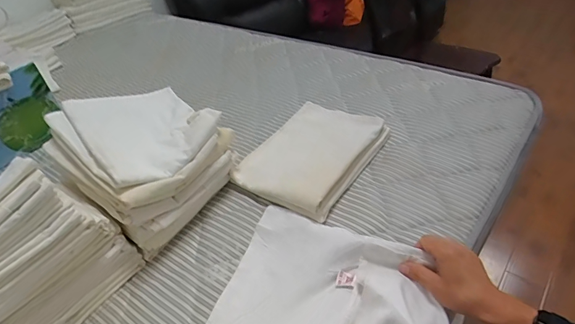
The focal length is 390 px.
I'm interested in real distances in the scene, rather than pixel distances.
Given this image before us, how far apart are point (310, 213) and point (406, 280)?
18.4 centimetres

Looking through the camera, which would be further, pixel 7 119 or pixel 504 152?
pixel 7 119

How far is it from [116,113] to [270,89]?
386mm

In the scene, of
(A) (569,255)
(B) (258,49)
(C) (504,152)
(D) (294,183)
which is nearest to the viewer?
(D) (294,183)

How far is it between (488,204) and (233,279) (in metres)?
0.441

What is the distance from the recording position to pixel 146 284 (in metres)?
0.623

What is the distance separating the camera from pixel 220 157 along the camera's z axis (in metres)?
0.673

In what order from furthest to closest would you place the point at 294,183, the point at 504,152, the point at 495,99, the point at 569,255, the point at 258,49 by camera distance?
1. the point at 569,255
2. the point at 258,49
3. the point at 495,99
4. the point at 504,152
5. the point at 294,183

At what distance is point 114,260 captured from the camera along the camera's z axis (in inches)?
24.52

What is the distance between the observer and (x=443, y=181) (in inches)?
26.81

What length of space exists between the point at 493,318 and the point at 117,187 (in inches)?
20.81

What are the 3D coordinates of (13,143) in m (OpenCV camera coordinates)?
(-0.629, -0.044, 0.943)

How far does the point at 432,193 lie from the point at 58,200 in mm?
570

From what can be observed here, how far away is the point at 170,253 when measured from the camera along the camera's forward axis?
2.155ft

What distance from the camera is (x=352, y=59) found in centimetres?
103.4

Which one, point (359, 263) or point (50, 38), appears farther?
point (50, 38)

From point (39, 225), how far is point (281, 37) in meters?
0.874

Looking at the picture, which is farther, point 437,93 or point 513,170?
point 437,93

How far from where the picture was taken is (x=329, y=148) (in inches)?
28.91

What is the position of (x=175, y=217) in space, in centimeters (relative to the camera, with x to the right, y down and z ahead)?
(-17.8, 8.8, 63.4)

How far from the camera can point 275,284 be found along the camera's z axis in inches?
22.21

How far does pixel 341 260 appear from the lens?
57.0 cm

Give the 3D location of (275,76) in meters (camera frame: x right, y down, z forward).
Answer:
(-0.031, -0.227, 1.043)
